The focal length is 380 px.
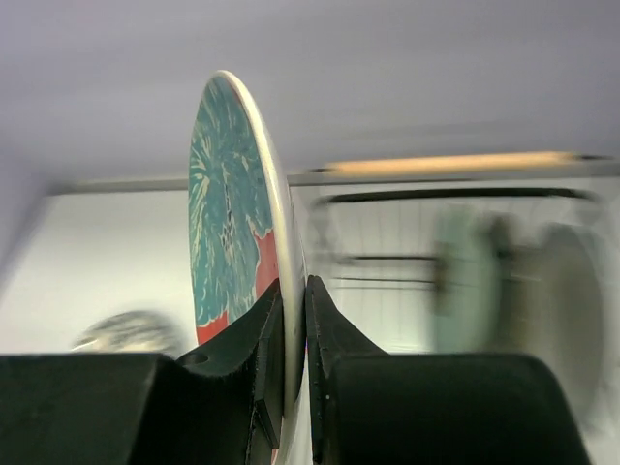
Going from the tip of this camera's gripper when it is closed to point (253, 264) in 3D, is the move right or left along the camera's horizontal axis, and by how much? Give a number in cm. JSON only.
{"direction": "left", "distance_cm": 2.6}

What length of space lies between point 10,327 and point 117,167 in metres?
0.37

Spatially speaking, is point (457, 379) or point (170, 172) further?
point (170, 172)

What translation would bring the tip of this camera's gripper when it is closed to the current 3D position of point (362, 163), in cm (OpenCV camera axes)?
(6.3, -10.1, 28.6)

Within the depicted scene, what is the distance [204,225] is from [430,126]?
0.43 m

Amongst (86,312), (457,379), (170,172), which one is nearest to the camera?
(457,379)

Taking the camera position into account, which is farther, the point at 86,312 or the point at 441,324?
the point at 86,312

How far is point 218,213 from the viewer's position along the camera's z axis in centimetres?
24.9

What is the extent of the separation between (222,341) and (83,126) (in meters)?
0.79

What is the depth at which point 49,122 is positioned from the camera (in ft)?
2.37

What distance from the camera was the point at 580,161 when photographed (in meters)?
0.40

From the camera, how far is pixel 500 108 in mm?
530

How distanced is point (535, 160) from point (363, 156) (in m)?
0.32

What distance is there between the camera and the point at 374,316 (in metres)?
0.55

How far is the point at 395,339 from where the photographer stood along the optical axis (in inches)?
20.55

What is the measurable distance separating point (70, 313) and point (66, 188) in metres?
0.33

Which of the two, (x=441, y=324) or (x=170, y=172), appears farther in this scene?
(x=170, y=172)

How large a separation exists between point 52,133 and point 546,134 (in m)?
0.88

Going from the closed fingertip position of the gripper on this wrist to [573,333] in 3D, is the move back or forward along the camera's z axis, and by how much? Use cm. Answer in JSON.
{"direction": "forward", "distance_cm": 24.6}

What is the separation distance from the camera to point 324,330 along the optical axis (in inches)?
3.61

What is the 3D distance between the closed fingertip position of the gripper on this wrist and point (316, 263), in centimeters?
45.9

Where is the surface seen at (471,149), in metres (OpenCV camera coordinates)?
(0.254, -0.137, 0.608)

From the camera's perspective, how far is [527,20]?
0.42 meters

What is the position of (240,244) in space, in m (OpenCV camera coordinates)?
(-0.041, 0.005, 0.223)

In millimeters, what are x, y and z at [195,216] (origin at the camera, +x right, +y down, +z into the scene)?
(-85, -14, 280)

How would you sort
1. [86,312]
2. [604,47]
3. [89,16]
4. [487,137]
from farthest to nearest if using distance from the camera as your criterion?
[86,312], [487,137], [89,16], [604,47]

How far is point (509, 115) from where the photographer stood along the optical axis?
53.7cm
